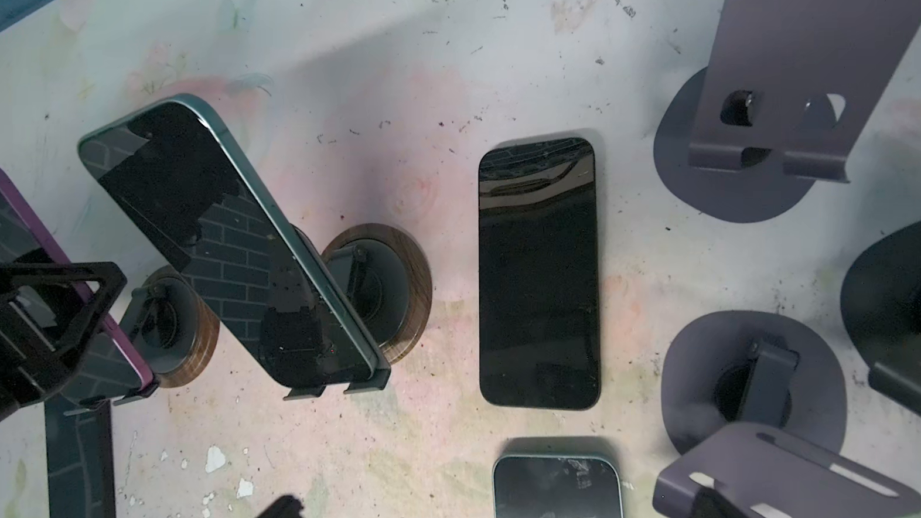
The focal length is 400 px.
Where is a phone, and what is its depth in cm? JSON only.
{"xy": [537, 207], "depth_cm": 23.8}
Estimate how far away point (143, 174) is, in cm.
16.4
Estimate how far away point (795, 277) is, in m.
0.204
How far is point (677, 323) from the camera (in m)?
0.218
